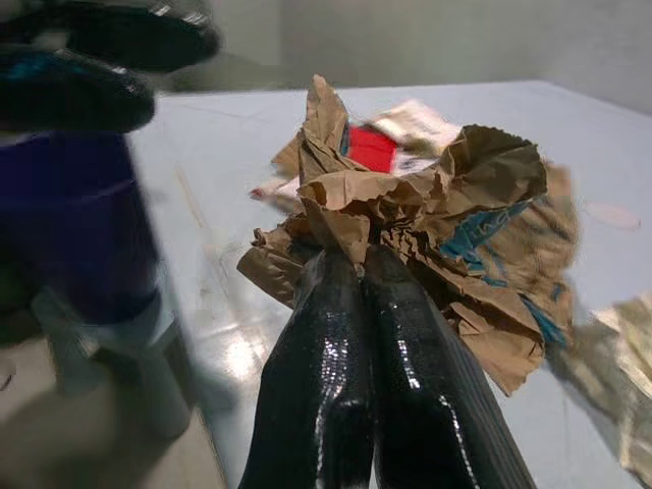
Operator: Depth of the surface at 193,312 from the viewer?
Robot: Maybe 23.8cm.
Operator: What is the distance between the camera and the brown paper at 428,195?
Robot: Depth: 11.1cm.
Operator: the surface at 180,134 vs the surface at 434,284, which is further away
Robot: Farther: the surface at 180,134
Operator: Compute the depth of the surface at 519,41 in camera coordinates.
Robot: Close to 89.3cm.
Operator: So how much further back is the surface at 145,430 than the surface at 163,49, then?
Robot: About 66.8cm.
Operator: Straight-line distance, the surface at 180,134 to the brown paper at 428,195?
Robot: It's about 36.9cm.
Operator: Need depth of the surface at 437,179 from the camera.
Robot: The depth is 11.1cm.
